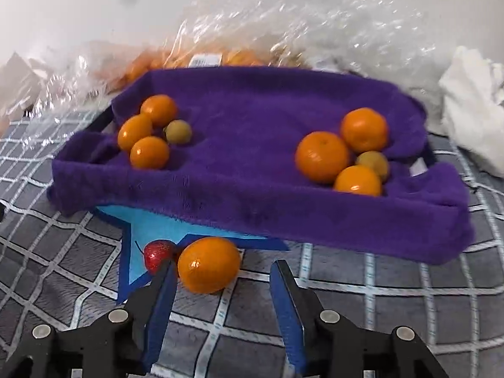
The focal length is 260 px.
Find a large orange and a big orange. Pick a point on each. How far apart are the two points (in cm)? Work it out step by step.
Large orange: pixel (322, 154), depth ≈ 17.7 cm
Big orange: pixel (208, 264), depth ≈ 13.7 cm
Difference in the image plane ≈ 10.3 cm
Depth difference = 17.7 - 13.7 = 4.0 cm
Straight-line distance = √(difference in the image plane² + depth difference²) = √(10.3² + 4.0²) = 11.0 cm
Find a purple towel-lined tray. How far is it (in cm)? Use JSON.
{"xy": [403, 222], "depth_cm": 13.3}
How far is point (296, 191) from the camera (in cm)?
14.8
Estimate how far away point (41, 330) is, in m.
0.060
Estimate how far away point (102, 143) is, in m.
0.244
